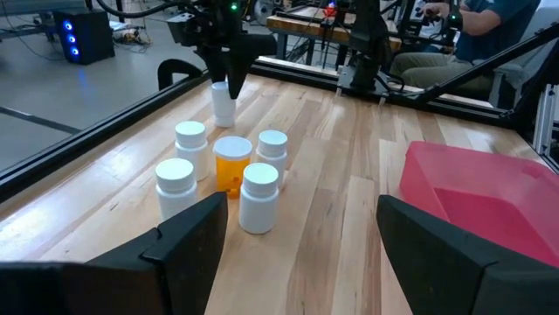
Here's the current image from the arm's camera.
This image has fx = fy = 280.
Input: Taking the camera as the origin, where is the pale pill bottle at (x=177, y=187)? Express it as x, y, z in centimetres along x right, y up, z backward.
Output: -9.9, -2.6, -26.9
